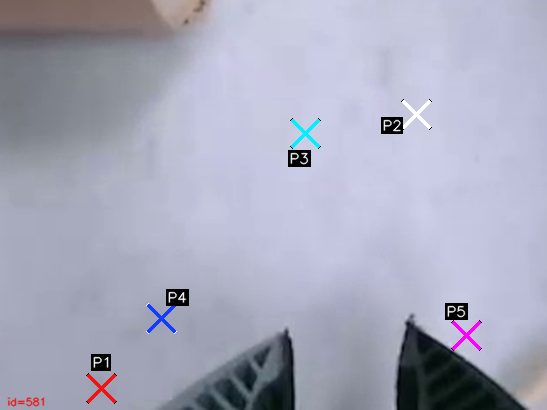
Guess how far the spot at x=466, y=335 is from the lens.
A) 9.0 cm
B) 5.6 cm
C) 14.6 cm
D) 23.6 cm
C
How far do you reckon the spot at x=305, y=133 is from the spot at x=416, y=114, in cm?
2.4 cm
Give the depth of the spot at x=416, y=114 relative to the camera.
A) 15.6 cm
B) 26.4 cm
A
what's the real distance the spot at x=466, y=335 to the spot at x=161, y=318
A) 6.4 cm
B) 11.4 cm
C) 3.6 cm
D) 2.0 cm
A
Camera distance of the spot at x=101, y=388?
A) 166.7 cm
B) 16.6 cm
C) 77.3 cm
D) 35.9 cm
B
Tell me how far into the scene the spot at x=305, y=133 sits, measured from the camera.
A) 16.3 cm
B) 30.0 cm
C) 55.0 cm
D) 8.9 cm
A
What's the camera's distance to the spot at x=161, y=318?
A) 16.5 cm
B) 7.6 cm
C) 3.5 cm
A
